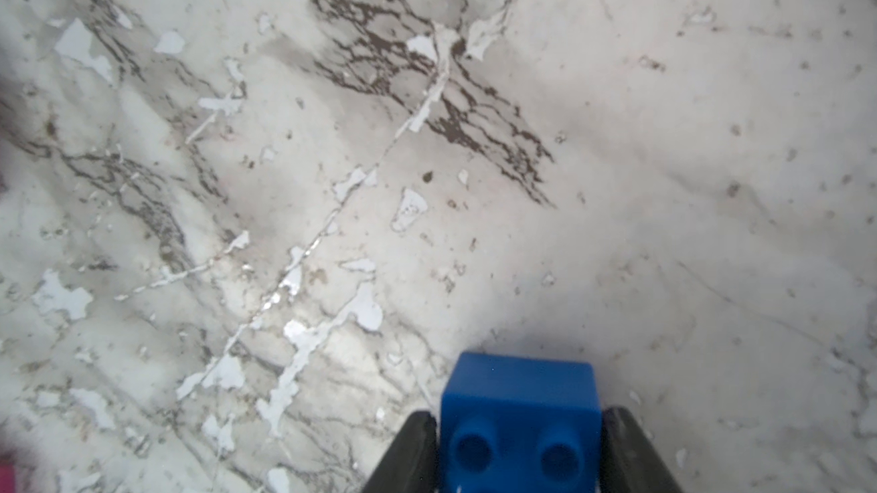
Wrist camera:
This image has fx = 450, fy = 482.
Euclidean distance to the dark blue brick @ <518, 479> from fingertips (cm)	1.1
